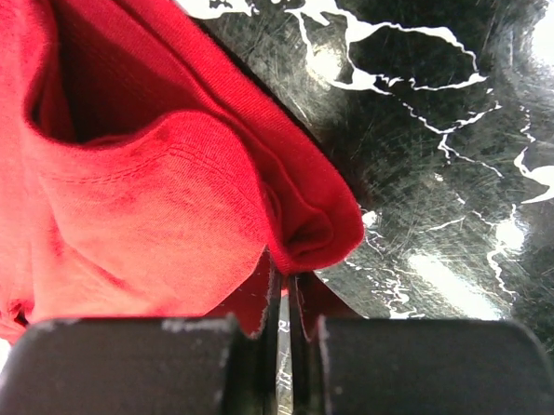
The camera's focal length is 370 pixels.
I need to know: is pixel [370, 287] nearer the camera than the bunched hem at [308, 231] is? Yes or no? no
